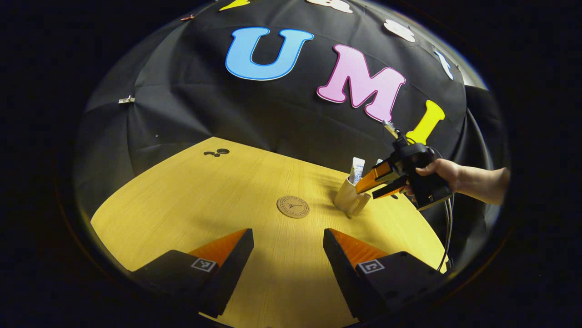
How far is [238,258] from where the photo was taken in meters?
0.099

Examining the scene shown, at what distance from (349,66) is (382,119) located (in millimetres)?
286

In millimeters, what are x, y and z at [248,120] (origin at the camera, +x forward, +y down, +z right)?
(547, -216, -169)

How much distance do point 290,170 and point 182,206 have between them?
1.266 feet

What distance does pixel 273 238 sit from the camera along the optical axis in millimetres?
245

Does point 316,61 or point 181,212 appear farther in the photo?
point 316,61

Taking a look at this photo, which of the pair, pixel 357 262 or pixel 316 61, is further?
pixel 316 61

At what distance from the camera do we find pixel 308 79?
16.98 inches

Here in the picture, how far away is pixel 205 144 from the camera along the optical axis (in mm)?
515

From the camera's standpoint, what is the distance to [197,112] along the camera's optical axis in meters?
0.478

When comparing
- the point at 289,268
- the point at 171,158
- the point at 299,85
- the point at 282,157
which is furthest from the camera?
the point at 282,157

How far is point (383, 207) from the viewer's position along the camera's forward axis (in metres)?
0.455

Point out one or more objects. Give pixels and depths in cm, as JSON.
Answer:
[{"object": "round brown cork coaster", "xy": [293, 206], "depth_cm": 34.9}]

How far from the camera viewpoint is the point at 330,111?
511mm

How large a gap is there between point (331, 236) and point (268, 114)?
20.62 inches

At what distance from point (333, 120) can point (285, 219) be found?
1.481 feet

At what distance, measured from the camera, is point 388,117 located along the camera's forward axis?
0.495m

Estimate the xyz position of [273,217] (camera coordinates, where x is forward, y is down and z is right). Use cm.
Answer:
(29.6, 12.2, -3.7)
